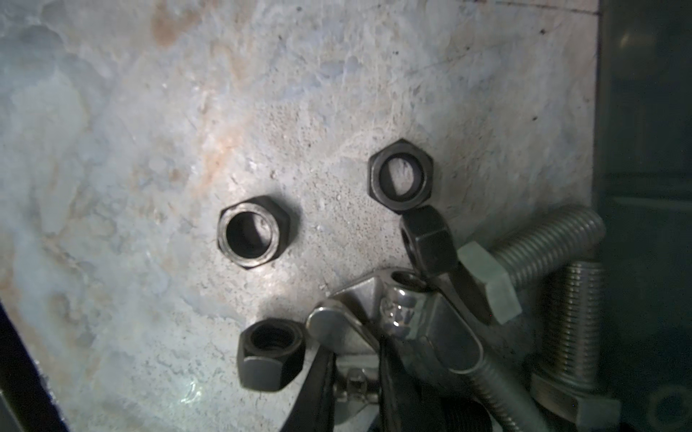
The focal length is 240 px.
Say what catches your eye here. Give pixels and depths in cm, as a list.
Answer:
- silver wing nut [397, 307]: 7.8 cm
- thinner screw [498, 388]: 8.6 cm

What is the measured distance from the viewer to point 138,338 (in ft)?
0.311

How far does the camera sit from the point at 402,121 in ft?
0.285

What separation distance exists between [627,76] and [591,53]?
0.65 inches

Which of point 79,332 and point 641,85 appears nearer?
point 641,85

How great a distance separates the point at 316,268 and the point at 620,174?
106 mm

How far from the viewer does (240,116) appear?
0.085 m

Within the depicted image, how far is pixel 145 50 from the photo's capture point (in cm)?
8.2

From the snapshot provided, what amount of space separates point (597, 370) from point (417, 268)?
2.85 inches

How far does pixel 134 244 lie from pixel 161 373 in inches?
1.97

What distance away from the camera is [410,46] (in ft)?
0.275

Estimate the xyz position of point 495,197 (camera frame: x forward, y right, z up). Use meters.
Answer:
(0.091, 0.053, 0.006)

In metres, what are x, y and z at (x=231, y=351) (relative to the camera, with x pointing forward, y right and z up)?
(0.097, -0.049, -0.052)

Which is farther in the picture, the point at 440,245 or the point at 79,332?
the point at 79,332

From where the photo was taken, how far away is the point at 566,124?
88mm

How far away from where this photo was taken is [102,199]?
87mm

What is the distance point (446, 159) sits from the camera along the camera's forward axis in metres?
0.089
